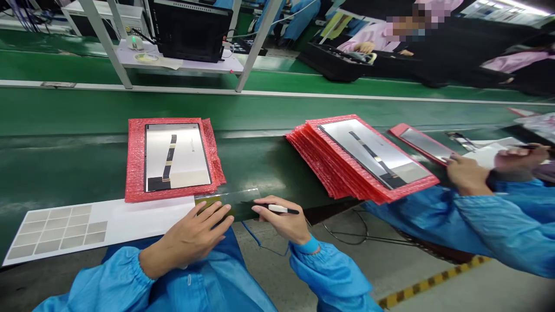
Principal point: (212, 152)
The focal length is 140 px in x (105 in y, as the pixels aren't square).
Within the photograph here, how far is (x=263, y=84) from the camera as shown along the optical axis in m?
0.905

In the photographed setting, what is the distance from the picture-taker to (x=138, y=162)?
33.0 centimetres

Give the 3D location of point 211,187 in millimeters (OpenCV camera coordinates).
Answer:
(-3, 110, 327)

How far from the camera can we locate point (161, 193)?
305 millimetres

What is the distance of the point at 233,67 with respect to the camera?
1.894 ft

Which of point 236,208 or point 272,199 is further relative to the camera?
point 236,208

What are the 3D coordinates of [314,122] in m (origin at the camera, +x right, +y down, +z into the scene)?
(0.287, -0.113, 0.387)

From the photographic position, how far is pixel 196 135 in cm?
39.3

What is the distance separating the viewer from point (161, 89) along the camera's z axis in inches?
22.49

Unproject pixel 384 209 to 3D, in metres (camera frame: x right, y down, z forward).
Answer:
(0.882, 0.389, 0.705)

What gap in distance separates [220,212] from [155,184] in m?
0.164

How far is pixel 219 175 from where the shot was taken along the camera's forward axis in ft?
1.219

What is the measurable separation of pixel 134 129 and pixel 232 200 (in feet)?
1.179

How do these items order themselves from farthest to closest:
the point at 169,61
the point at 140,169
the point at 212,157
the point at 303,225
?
the point at 169,61
the point at 212,157
the point at 140,169
the point at 303,225

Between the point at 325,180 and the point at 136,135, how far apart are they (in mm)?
553

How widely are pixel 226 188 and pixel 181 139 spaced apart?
213 millimetres

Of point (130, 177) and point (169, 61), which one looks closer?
point (130, 177)

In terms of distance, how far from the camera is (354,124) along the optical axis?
15.57 inches

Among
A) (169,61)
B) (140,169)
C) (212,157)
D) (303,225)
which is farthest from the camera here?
(169,61)

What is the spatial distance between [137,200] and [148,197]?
0.024 meters

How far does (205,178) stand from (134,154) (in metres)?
0.190

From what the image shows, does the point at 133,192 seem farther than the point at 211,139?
No

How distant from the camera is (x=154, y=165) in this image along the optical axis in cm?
32.8
